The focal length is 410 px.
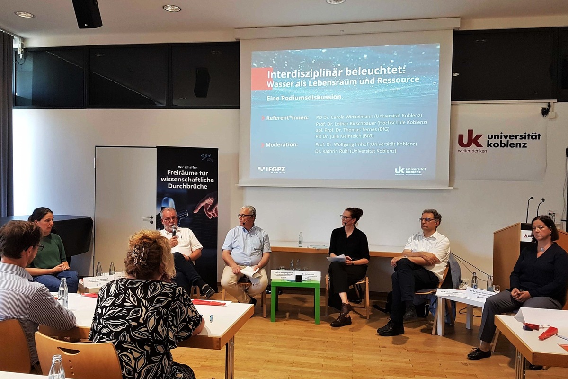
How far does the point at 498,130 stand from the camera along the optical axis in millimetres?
4871

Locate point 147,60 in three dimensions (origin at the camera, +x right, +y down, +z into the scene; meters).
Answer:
(-1.92, -1.81, 5.71)

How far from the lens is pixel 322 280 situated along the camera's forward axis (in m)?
5.34

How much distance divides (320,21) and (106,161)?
11.3 ft

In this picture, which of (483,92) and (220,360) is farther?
(483,92)

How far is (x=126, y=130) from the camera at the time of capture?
5734 millimetres

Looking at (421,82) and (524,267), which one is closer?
(524,267)

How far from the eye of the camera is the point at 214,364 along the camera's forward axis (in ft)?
10.3

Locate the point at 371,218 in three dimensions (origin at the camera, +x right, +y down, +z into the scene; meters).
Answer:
(1.11, 0.37, 5.16)

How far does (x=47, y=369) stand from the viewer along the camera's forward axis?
176 cm

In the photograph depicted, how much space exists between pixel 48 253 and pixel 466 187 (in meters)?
4.61

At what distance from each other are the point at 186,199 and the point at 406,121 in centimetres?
286

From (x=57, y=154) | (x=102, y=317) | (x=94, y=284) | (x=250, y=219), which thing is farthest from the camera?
(x=57, y=154)

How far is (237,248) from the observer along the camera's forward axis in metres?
4.61

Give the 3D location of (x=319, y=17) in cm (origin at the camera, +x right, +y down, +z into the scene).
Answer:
(43, -208, 492)

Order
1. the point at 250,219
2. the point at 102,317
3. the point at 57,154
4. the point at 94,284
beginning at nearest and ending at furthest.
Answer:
the point at 102,317 < the point at 94,284 < the point at 250,219 < the point at 57,154

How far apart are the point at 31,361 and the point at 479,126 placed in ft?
16.1

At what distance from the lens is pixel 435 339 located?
149 inches

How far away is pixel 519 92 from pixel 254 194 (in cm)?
348

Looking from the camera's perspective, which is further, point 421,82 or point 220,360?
point 421,82

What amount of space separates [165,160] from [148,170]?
1.96ft

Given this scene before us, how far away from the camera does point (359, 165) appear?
5113mm

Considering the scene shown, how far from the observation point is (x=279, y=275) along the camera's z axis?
4293 mm
